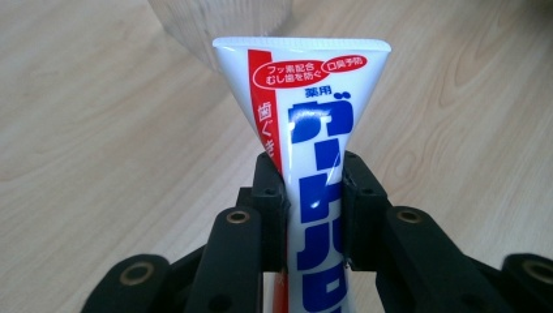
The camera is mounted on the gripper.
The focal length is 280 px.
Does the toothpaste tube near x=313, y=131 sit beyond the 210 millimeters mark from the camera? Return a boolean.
false
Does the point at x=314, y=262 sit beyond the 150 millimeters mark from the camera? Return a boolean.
false
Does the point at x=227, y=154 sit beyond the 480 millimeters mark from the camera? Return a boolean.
false
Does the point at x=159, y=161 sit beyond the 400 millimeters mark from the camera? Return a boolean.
false
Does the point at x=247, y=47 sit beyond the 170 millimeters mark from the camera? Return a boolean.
false
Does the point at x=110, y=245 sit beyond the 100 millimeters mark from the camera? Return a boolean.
true
